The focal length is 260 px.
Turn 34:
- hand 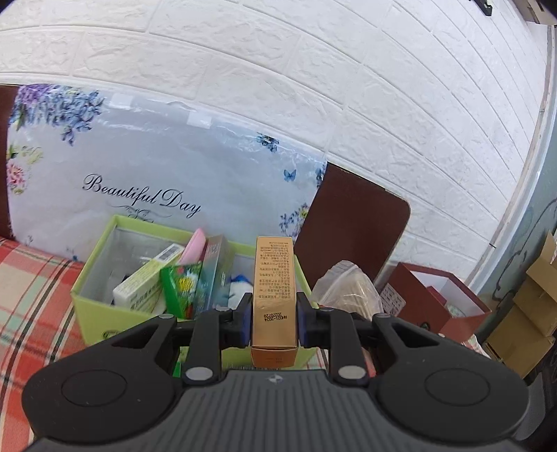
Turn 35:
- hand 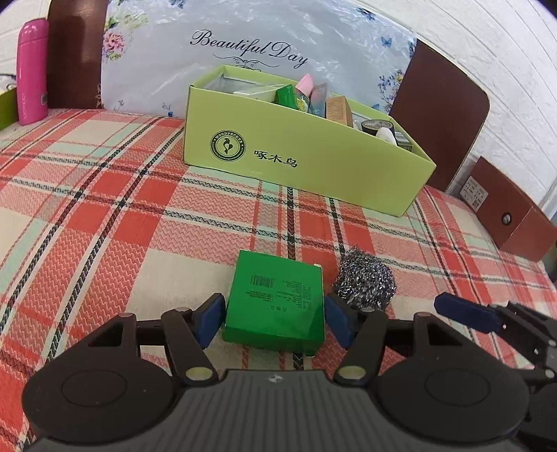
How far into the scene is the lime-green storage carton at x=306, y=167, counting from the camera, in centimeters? Approx. 26.3 centimetres.
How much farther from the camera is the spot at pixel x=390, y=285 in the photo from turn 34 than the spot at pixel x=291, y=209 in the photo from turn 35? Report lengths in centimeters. 26.0 centimetres.
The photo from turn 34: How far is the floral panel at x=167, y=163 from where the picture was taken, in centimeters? Approx. 29.8 centimetres.
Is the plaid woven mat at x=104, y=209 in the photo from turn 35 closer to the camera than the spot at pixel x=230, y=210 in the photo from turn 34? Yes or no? Yes.
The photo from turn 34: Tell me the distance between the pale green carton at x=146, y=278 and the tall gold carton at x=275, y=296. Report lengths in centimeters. Approx. 17.4 centimetres.
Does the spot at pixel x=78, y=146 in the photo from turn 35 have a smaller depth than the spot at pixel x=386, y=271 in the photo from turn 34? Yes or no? Yes.
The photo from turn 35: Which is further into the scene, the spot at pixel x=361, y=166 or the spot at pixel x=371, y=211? The spot at pixel x=371, y=211.
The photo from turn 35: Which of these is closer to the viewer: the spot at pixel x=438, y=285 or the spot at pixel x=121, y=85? The spot at pixel x=438, y=285.
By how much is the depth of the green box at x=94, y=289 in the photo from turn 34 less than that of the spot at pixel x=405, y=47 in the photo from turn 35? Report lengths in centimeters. 4.4 centimetres.
